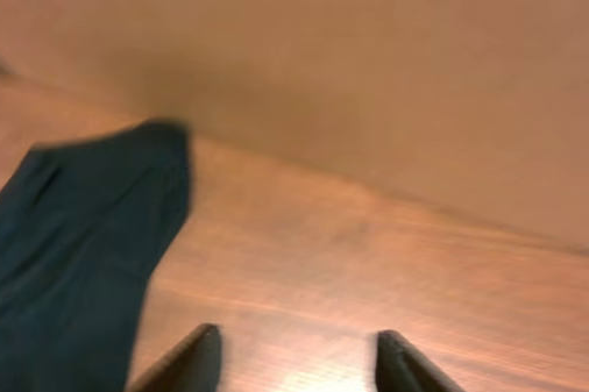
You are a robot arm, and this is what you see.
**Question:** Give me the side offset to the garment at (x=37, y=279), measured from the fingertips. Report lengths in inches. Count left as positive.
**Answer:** +8.5

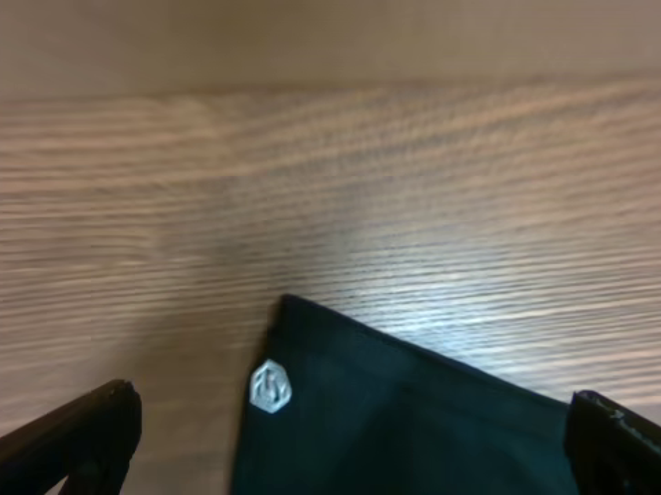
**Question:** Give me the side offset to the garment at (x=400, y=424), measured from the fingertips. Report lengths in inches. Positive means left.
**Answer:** -0.7

